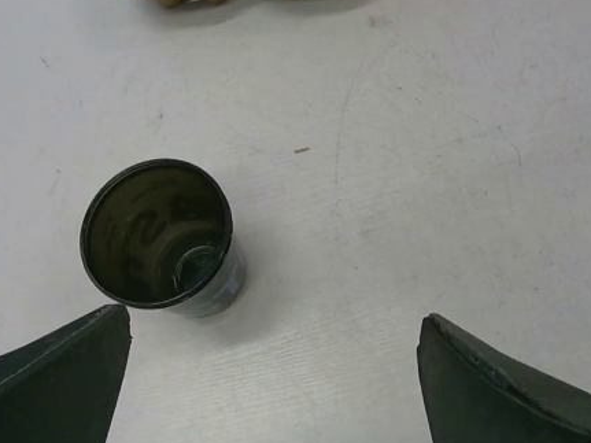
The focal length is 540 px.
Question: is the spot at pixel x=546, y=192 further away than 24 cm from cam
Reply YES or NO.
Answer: YES

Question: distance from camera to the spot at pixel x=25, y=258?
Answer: 41.8 cm

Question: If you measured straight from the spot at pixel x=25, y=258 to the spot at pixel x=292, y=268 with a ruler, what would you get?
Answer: 21.3 cm

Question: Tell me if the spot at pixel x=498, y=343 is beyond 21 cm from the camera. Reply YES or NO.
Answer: YES

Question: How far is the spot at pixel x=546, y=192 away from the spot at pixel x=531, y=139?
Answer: 4.3 cm

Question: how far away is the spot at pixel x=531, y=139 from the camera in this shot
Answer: 39.4 cm

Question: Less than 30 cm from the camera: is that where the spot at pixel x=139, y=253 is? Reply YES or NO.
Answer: NO

